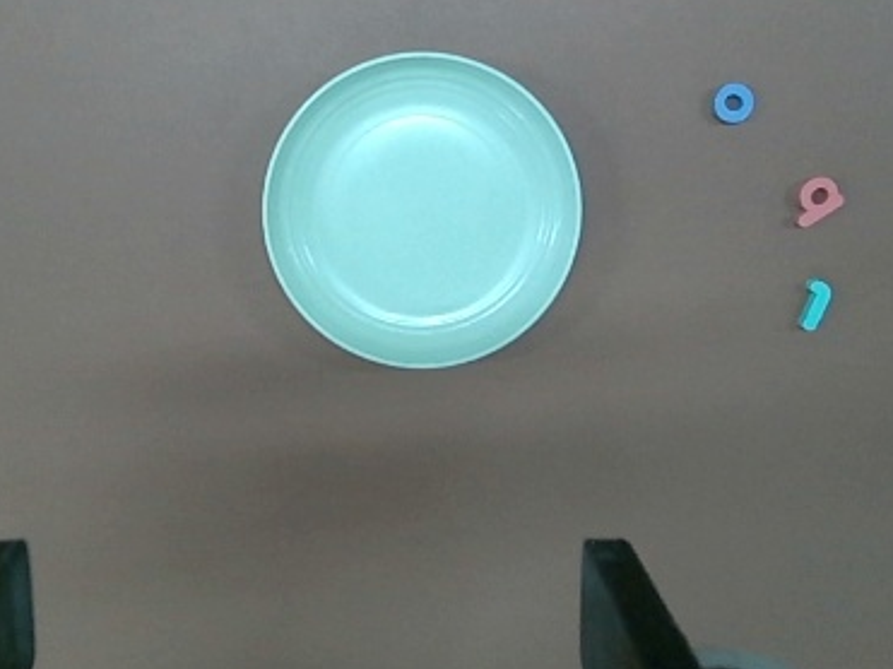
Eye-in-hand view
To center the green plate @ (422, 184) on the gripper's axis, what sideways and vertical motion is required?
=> Go 1.7 in right and 1.5 in up.
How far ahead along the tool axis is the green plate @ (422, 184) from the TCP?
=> 17.2 in from the fingertips.
